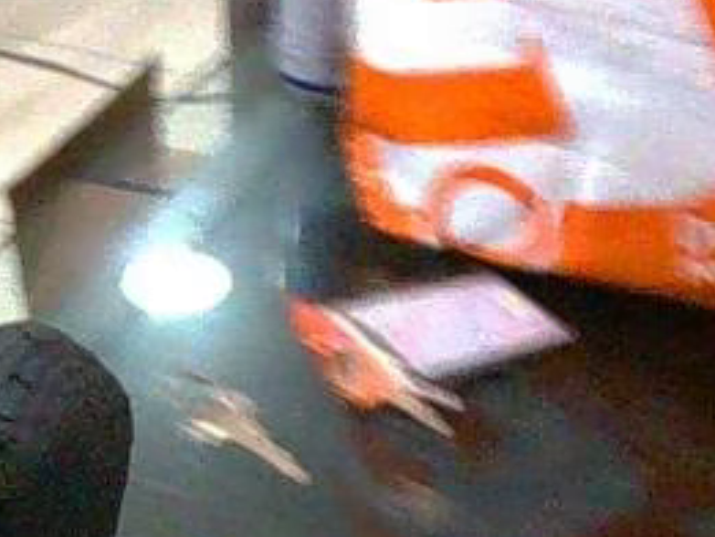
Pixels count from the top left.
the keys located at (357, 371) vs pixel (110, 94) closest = The keys located at (357, 371)
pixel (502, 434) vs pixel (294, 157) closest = Pixel (502, 434)
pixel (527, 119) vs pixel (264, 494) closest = Pixel (264, 494)
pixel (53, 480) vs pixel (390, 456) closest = Pixel (53, 480)
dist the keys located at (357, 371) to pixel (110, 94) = 75 cm
